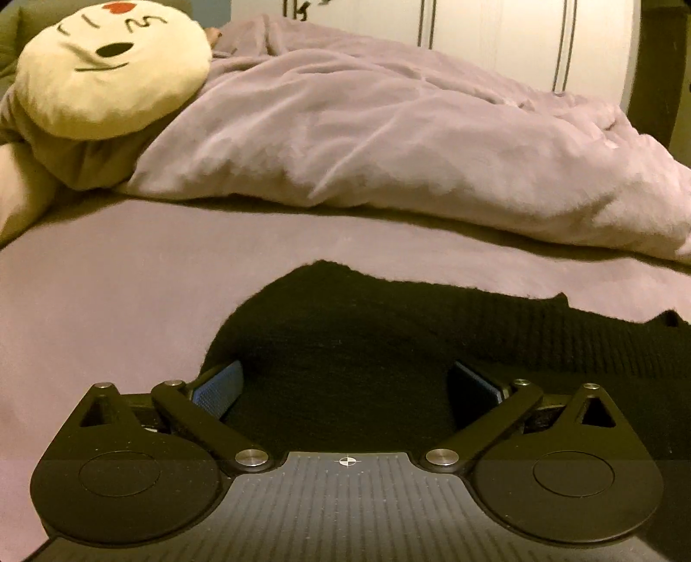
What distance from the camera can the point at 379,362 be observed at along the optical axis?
12.8 cm

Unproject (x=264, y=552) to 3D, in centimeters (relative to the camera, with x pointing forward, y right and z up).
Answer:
(3.5, -1.4, -4.2)

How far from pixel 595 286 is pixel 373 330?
0.736ft

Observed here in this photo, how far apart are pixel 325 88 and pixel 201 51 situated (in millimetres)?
185

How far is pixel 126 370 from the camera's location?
5.50 inches

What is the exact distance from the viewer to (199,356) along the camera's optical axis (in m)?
0.155

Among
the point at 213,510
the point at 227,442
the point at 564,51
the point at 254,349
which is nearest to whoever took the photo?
the point at 213,510

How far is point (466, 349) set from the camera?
0.132 meters

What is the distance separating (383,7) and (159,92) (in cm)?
173.6

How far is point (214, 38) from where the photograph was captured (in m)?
0.651

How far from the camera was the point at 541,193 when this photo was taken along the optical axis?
241 mm

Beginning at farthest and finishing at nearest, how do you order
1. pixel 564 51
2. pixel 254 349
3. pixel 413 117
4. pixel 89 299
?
pixel 564 51 → pixel 413 117 → pixel 89 299 → pixel 254 349

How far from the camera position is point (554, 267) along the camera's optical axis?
0.796 ft

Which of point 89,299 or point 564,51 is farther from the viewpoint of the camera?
point 564,51

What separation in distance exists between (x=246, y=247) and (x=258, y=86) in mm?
194

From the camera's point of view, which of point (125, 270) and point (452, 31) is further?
point (452, 31)

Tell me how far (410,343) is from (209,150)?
10.04 inches

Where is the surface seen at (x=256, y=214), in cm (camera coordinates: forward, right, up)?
(27.1, -8.6, 6.1)

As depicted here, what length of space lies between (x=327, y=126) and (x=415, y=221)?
118 mm

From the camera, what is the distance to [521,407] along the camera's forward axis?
80 mm

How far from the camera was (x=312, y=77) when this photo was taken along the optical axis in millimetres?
294

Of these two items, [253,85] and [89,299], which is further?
[253,85]

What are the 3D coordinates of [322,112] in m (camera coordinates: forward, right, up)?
(0.278, -0.030, 0.164)
